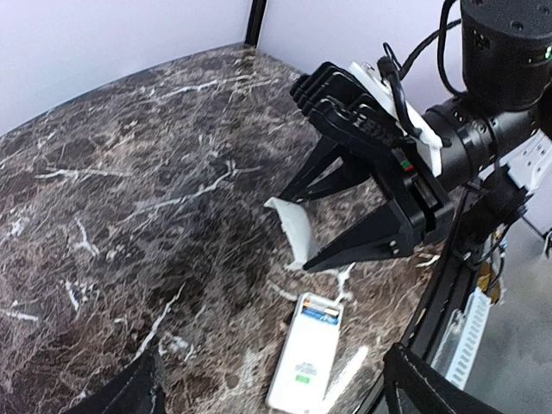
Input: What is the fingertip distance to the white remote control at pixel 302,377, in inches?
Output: 8.3 inches
